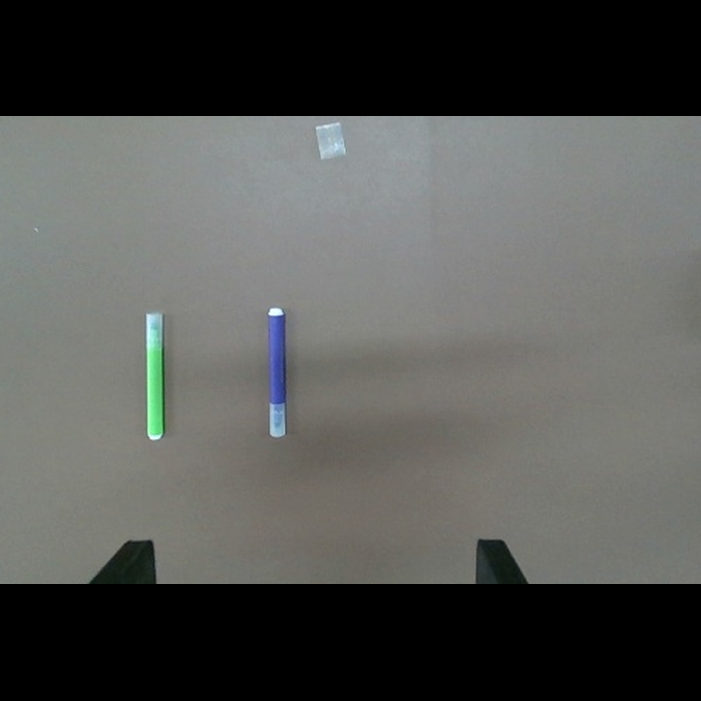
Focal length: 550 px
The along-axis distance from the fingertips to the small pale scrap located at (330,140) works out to thirty-seven centimetres.
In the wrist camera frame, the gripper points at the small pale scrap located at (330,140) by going up.
